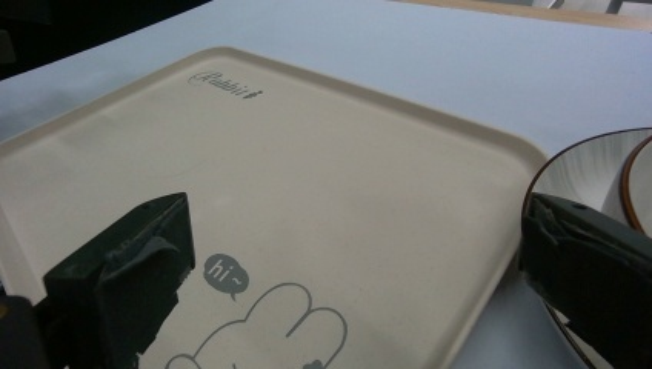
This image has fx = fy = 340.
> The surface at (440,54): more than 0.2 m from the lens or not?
yep
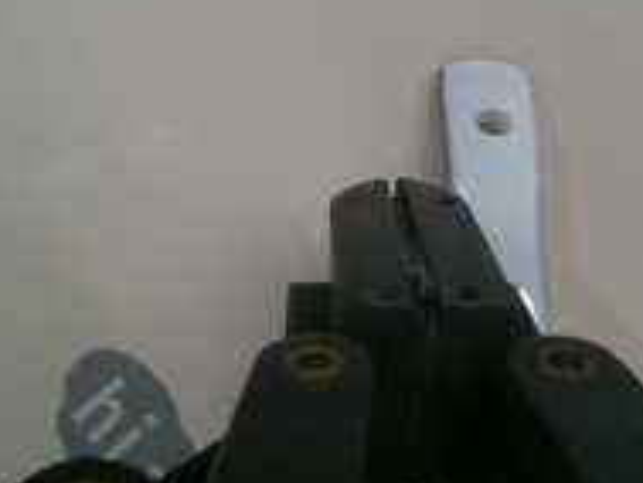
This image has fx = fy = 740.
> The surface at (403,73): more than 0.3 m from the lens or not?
nope
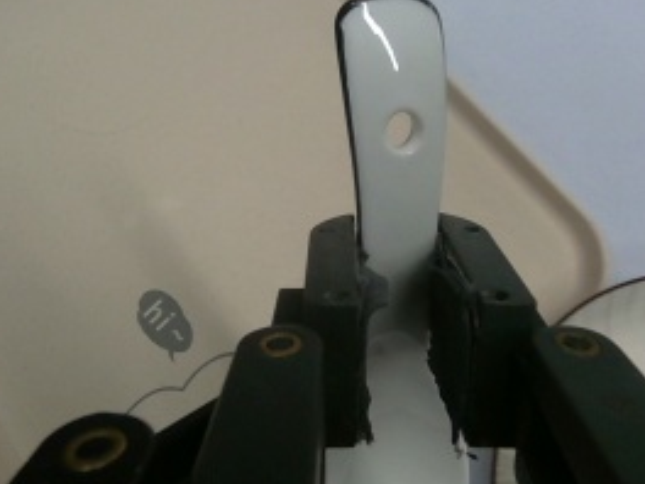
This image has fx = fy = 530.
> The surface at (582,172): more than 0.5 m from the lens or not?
nope
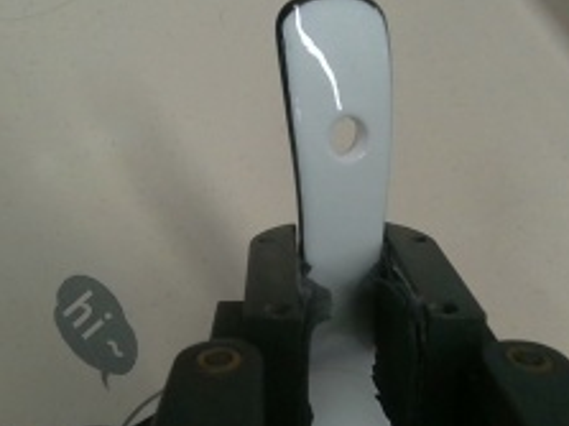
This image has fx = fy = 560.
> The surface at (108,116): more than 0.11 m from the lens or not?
yep
